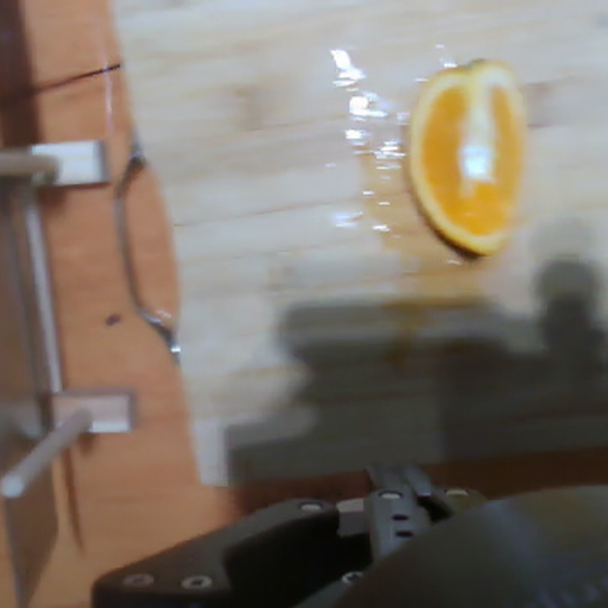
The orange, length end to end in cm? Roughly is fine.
8
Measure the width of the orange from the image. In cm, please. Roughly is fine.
5
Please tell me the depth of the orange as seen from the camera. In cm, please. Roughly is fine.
31
